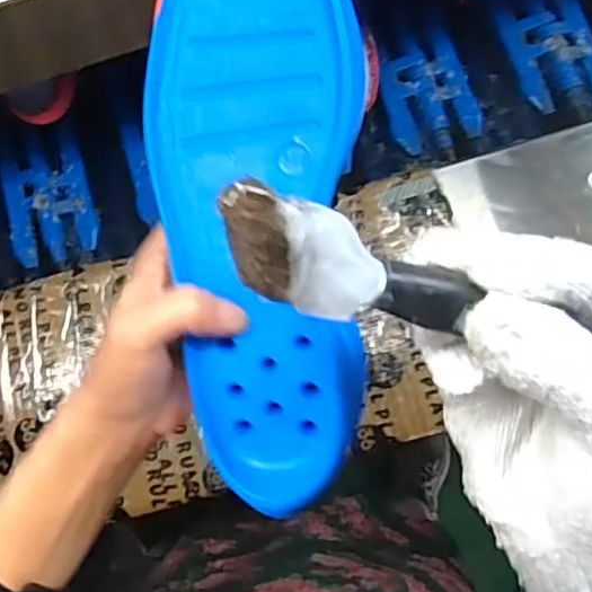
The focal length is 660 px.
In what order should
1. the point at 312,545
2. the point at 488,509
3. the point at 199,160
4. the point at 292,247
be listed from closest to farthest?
the point at 292,247 < the point at 488,509 < the point at 199,160 < the point at 312,545

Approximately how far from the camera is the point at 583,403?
204mm

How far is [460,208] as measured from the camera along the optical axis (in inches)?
25.61

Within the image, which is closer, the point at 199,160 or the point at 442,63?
the point at 199,160

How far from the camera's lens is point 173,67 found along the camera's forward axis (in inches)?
11.30

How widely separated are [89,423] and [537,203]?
0.503 meters

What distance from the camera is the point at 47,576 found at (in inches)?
12.93

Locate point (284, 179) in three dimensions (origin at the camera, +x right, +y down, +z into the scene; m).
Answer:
(-0.005, -0.051, 0.291)

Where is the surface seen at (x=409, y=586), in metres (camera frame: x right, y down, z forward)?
(0.090, 0.233, 0.566)

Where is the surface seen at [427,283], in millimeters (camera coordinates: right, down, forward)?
(39, -4, 203)

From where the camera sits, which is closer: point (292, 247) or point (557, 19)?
point (292, 247)

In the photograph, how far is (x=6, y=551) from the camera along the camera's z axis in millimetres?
313

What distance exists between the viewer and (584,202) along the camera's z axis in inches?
25.72

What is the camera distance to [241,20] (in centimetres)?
27.6

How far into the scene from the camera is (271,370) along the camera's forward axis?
31.0cm

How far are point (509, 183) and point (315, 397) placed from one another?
0.435 m

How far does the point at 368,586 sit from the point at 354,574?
0.028 meters

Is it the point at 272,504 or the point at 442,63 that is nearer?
the point at 272,504

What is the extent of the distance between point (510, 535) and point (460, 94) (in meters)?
0.542

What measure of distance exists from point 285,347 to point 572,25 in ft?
1.921

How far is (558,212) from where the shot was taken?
65.5 centimetres

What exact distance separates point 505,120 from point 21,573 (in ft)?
2.589

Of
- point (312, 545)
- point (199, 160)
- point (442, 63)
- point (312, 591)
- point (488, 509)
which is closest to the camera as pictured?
point (488, 509)
